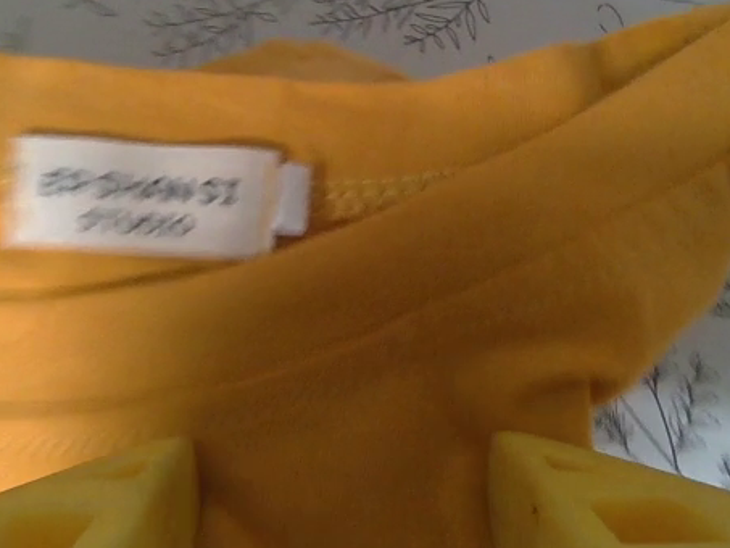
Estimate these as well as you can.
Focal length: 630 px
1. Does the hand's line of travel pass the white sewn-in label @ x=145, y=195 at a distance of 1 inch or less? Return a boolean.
false
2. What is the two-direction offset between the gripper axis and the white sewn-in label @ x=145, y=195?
left: 3.1 cm, up: 3.4 cm
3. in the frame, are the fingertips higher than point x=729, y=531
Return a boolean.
true
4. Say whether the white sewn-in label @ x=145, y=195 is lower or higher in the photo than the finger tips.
higher
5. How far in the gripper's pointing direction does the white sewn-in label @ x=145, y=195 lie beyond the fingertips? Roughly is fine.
about 1 inch
